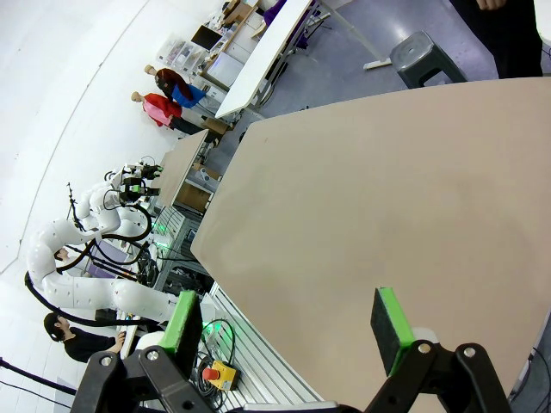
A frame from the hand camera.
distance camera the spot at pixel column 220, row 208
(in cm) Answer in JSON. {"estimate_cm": 115.1}
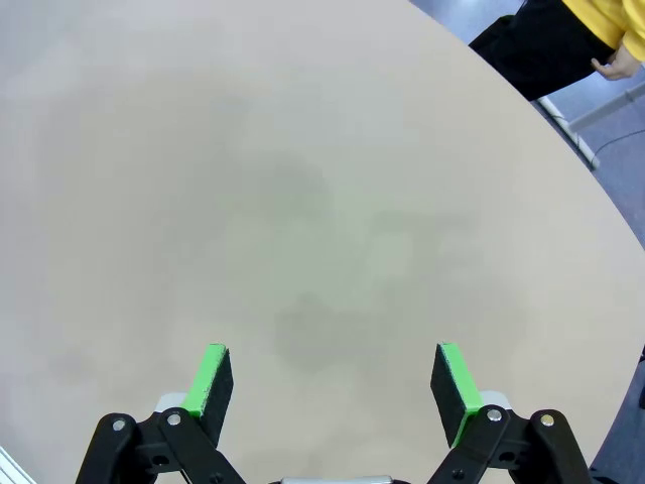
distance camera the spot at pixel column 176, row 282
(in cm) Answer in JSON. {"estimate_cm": 24.7}
